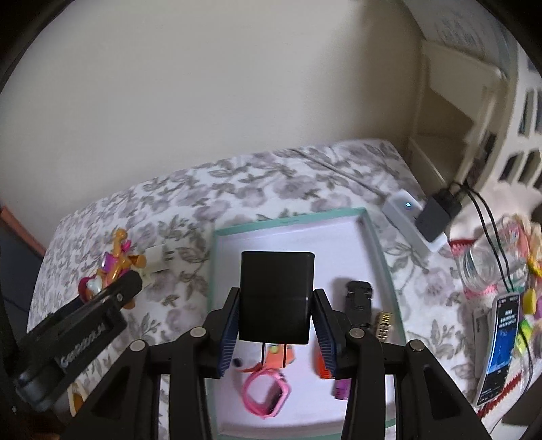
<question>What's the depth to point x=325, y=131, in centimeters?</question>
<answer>Approx. 42.4cm</answer>
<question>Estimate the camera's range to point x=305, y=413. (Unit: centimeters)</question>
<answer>Approx. 17.7cm</answer>
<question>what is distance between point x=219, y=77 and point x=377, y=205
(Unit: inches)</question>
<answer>Approx. 15.3in</answer>
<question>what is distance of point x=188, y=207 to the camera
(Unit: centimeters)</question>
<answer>Approx. 38.6cm</answer>
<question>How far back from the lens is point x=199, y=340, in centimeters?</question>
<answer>Approx. 6.9cm</answer>
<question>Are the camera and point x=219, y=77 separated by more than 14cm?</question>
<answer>Yep</answer>
